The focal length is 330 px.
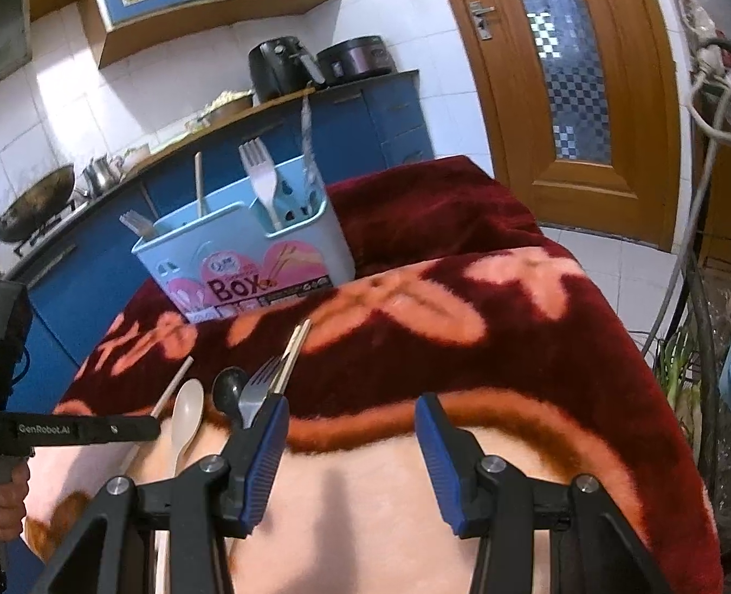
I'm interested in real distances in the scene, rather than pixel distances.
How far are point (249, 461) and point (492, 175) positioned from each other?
1575 mm

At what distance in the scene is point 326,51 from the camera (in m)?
1.147

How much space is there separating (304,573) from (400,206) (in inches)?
14.30

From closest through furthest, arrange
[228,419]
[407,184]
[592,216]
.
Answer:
1. [228,419]
2. [407,184]
3. [592,216]

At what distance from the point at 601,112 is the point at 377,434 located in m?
1.411

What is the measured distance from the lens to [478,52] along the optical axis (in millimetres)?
1032

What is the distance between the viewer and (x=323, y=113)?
3.195ft

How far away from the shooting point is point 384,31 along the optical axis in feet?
3.878

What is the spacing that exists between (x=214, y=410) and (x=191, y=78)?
141.8cm

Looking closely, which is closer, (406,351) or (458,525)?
(458,525)

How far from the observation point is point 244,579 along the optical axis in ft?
0.340

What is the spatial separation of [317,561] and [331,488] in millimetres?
38

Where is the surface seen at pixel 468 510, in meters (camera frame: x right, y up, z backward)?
(0.025, -0.050, -0.064)

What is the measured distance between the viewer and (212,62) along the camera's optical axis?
1.056m

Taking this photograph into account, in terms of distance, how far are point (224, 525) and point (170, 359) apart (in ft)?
0.829

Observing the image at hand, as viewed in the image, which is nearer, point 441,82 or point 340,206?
point 340,206

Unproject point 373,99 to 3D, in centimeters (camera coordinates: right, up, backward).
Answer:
(3.7, 76.6, -112.6)

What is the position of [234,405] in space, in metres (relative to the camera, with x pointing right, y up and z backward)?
(-0.083, -0.068, -0.190)

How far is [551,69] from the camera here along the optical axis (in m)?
0.910

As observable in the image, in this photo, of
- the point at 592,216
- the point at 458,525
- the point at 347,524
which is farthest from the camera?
the point at 592,216

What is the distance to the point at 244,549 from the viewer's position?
11.7 centimetres

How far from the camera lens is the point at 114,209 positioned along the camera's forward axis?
57.9 cm

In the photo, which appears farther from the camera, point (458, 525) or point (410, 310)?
point (410, 310)
